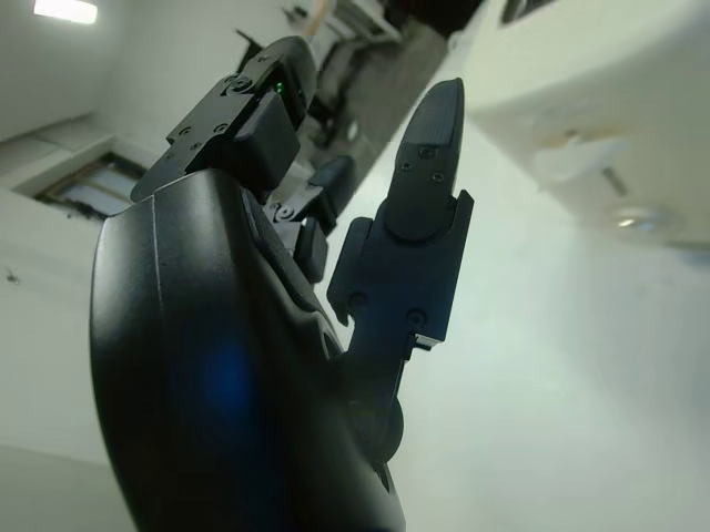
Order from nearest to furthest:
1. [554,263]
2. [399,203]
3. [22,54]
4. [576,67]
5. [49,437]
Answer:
[399,203]
[576,67]
[554,263]
[49,437]
[22,54]

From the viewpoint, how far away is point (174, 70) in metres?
3.33

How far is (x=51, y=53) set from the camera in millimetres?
2647

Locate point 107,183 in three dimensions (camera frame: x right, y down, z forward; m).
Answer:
(-2.304, -0.714, 3.160)

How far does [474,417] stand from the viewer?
0.861 feet

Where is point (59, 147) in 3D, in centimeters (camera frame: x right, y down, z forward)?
(-265.0, -101.2, 300.2)

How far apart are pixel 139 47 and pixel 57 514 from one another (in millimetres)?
3874

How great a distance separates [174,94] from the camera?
343.8 centimetres

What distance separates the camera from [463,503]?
23.9cm

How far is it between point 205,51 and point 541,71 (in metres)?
3.95

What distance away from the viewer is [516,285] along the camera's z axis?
283 millimetres

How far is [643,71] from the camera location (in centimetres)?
10.2

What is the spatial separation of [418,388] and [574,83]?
0.28 meters

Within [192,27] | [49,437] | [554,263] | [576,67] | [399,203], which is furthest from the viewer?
[192,27]

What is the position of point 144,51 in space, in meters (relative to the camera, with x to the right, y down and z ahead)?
(-2.013, -2.059, 3.260)

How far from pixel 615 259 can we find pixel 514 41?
170mm

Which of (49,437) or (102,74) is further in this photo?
(102,74)

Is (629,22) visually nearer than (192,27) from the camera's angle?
Yes

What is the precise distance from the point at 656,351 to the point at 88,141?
14.209 ft

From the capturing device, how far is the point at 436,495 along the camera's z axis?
258 millimetres

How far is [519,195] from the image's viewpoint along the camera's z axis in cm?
32.2

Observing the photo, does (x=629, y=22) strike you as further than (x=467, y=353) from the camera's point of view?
No

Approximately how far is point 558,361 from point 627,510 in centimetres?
8.7
